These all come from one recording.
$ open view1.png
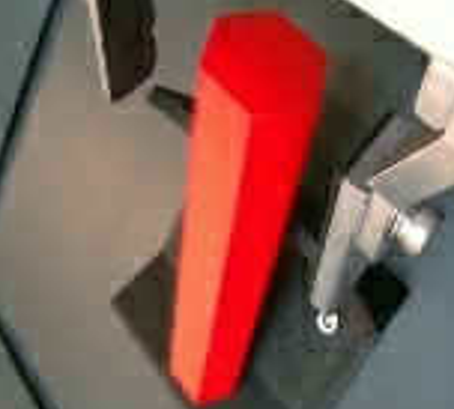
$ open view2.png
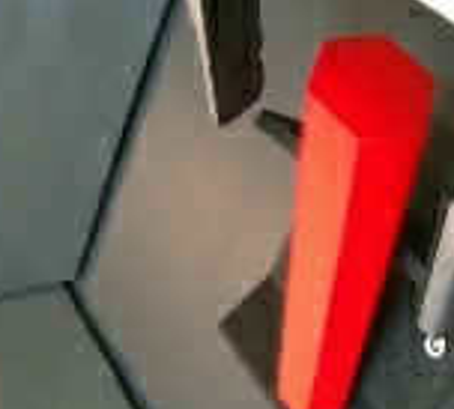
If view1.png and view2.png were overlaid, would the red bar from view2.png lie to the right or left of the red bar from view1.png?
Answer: Right
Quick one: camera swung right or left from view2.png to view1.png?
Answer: Right
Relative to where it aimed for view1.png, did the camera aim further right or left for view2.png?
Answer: Left
